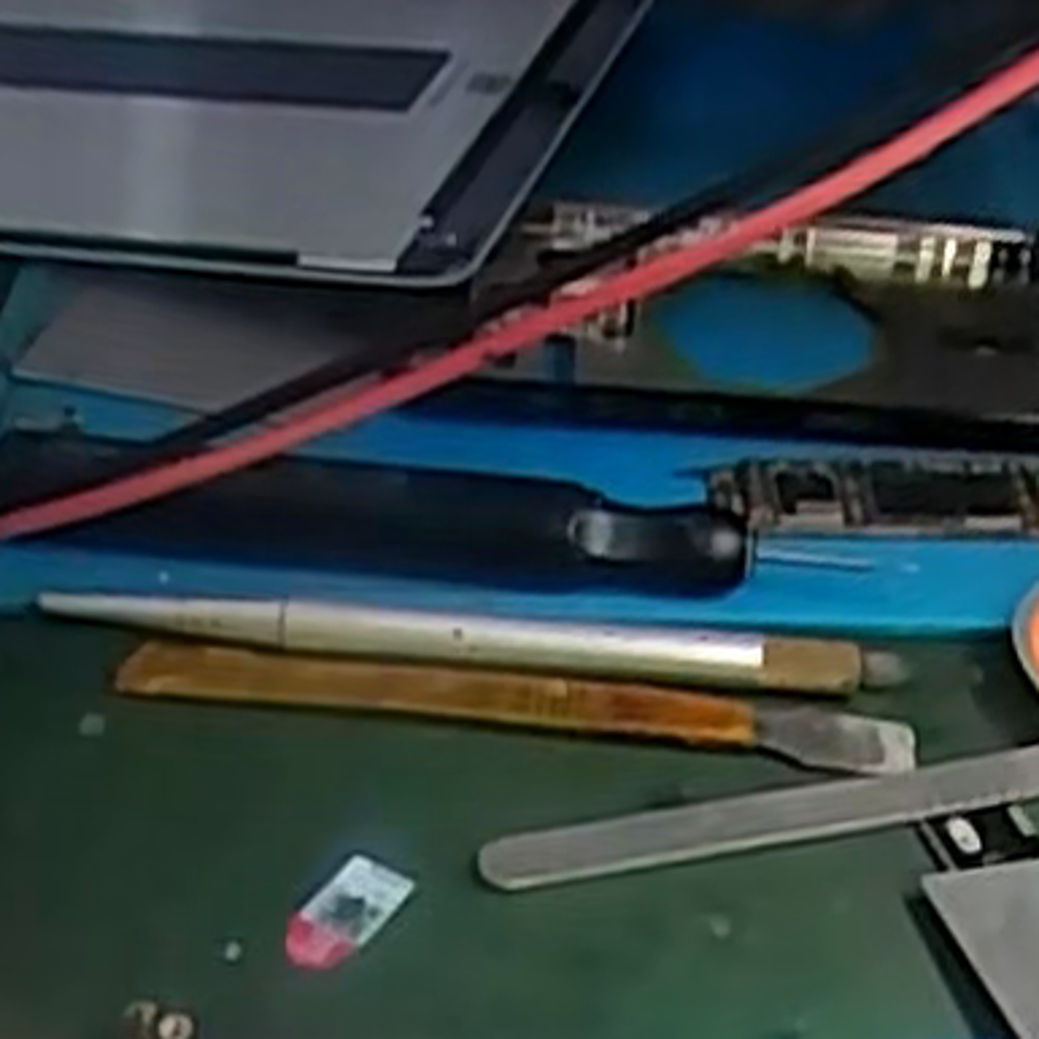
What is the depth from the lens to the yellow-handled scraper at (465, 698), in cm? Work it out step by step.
Opposite edges: (127, 658), (918, 749)
Actual span parallel to the image plane: about 12.0 cm
Span in the image = sqrt((918 - 127)^2 + (749 - 658)^2) = 796 px
Focal length: about 2020 px
Distance from the camera = focal length * actual span / span in the image = 2020 * 12.0 / 796 = 30.5 cm
